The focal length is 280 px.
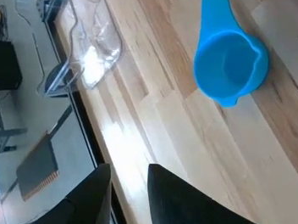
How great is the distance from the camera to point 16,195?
403.7 cm

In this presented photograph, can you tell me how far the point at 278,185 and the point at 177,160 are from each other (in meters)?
0.140

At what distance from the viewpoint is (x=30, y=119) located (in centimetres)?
325.4

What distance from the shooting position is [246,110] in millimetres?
332

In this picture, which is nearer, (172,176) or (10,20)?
(172,176)

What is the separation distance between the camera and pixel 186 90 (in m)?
0.392

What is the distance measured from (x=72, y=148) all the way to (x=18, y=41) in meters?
1.842

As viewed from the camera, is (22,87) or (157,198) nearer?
(157,198)

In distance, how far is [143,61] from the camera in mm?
451

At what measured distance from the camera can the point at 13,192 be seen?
13.654 ft

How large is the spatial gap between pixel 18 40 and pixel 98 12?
338.7cm

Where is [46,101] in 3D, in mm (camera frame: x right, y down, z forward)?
(-1128, -118, 2884)

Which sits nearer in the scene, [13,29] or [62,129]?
[62,129]

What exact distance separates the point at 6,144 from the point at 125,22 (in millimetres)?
4033

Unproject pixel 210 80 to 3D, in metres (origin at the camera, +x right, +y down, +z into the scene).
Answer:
(0.069, -0.036, 0.334)

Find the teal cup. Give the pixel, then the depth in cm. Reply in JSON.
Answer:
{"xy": [228, 55], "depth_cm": 33.7}

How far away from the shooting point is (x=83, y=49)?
58.0 cm

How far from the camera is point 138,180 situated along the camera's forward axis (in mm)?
478
